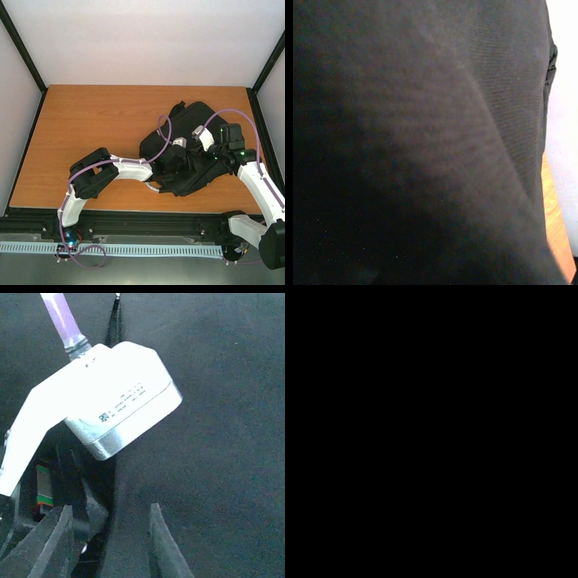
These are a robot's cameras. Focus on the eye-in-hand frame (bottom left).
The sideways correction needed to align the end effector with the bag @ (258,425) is 0.080 metres right.
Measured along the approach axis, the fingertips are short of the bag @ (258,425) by 0.072 metres.
